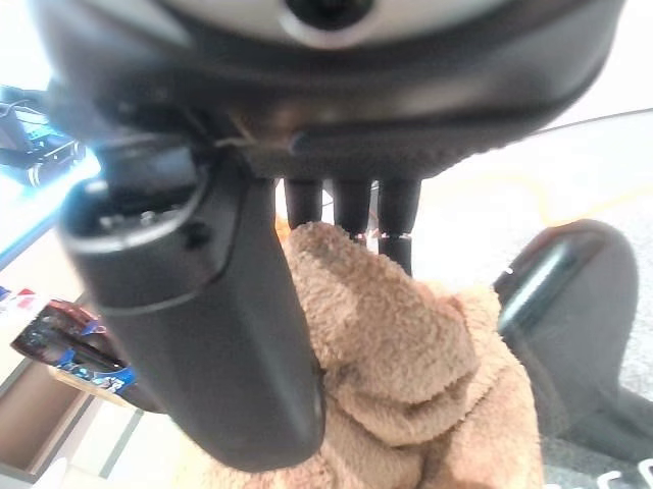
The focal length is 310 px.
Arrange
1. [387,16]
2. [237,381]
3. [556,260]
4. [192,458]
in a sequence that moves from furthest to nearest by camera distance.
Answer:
[556,260], [192,458], [237,381], [387,16]

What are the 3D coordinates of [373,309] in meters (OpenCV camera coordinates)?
(0.012, 0.013, 0.074)

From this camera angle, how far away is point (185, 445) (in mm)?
100

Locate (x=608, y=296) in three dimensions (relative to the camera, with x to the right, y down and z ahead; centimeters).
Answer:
(17.6, 2.6, 18.9)

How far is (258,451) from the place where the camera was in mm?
72

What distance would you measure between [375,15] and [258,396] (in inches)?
2.77

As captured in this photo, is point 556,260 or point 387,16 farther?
point 556,260

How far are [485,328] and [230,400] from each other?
0.068m

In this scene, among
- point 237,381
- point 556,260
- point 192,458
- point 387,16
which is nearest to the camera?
point 387,16

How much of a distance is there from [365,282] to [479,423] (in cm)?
5.4

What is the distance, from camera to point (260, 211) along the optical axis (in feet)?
0.204

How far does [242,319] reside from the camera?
61mm

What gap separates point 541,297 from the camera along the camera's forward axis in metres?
0.174

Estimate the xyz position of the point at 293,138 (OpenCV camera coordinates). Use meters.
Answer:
(-0.005, -0.021, 0.055)

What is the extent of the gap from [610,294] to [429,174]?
7.78 inches

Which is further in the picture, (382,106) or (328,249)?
(328,249)

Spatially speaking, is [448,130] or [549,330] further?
[549,330]

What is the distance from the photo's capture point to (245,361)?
6.3 centimetres

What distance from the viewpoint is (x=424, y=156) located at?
0.063 metres

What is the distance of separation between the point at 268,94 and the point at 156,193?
1.01 inches

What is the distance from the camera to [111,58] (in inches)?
1.74

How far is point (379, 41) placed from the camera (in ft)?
0.144

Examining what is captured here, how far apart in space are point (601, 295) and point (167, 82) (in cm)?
24.4
